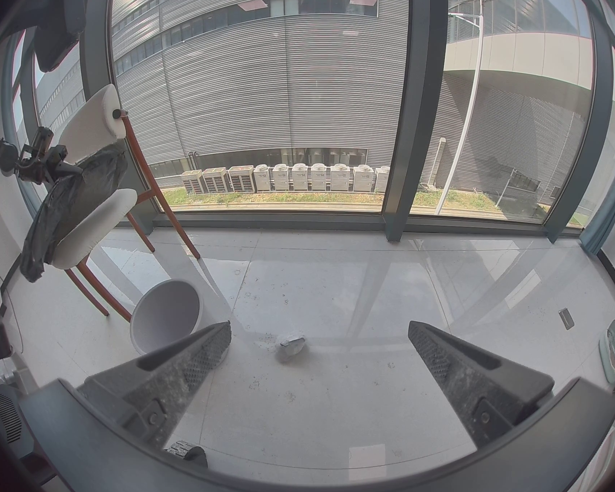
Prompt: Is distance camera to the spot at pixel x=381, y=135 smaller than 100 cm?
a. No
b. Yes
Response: b

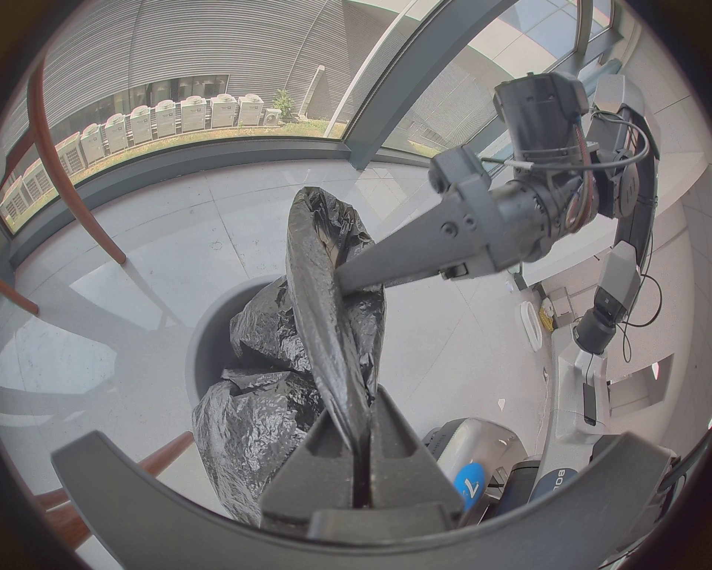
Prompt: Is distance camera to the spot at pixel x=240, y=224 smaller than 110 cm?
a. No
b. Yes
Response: b

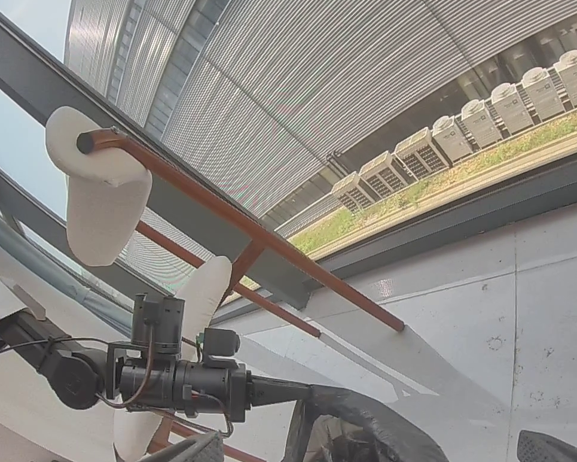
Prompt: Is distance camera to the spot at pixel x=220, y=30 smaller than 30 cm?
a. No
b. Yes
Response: a

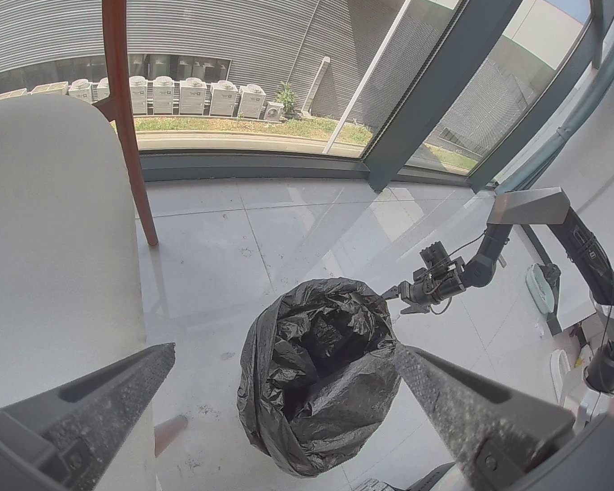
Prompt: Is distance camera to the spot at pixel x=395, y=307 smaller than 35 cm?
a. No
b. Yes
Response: a

